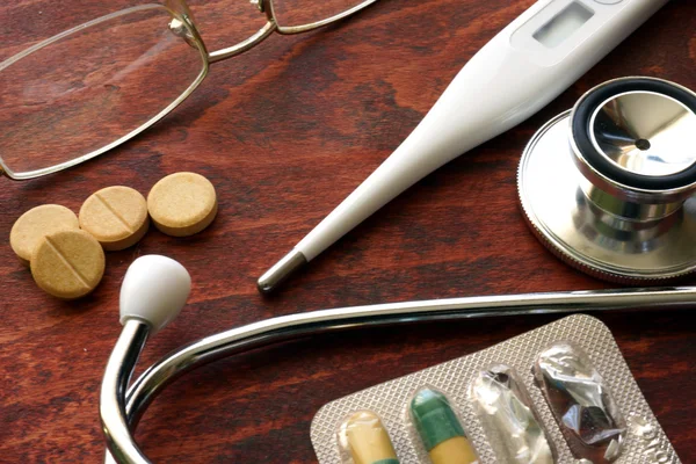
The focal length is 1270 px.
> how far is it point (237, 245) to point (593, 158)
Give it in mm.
roughly 62 millimeters
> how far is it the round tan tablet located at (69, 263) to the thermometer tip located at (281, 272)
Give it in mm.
roughly 35 millimeters
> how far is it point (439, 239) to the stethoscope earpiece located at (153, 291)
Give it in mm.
roughly 50 millimeters
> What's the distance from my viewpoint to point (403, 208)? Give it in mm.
About 223 millimeters.
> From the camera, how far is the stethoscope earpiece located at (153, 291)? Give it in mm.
The depth is 201 millimeters.
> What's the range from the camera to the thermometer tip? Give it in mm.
212 millimeters or so.
